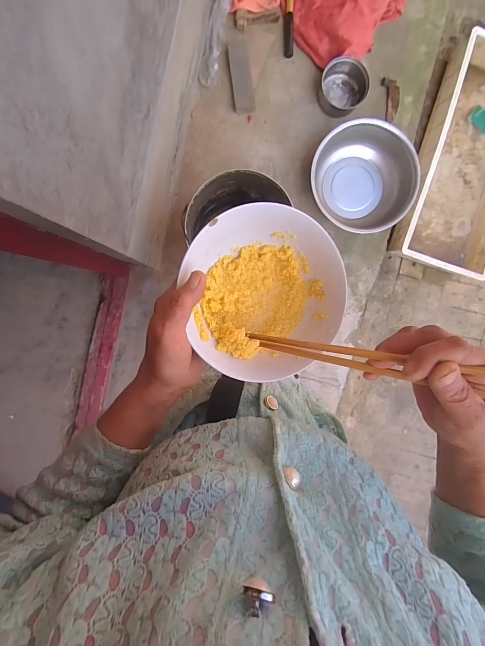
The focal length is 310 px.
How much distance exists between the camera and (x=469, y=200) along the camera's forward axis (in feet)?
4.097

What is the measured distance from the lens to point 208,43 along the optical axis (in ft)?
3.363

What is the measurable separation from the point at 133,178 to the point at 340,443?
2.248ft

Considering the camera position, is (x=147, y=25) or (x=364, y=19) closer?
(x=147, y=25)

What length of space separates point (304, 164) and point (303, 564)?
3.899 ft

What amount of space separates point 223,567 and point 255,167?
1.157 metres

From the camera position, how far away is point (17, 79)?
325 millimetres

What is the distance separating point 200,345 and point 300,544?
6.36 inches

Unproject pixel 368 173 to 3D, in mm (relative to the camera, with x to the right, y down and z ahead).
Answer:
(461, -545, 1132)

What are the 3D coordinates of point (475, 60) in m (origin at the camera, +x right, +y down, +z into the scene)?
(0.872, -0.984, 1.160)

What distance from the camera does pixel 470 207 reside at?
124.8 cm

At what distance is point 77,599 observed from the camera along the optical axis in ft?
0.534

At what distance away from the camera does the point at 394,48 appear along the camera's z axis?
109.4cm

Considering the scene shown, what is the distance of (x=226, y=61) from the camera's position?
1.034 m

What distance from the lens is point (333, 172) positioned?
1140 millimetres

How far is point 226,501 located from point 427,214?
4.497 feet

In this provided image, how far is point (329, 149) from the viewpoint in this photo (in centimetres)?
107.4

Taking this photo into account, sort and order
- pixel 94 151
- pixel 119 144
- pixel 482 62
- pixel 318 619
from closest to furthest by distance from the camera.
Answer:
pixel 318 619 → pixel 94 151 → pixel 119 144 → pixel 482 62

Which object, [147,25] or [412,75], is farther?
[412,75]

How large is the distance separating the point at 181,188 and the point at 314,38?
68.6 centimetres

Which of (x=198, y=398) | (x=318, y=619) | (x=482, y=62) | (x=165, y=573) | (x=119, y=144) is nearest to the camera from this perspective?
(x=318, y=619)

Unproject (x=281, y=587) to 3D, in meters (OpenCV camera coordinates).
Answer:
(0.020, 0.138, 0.162)

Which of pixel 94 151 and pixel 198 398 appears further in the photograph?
pixel 94 151
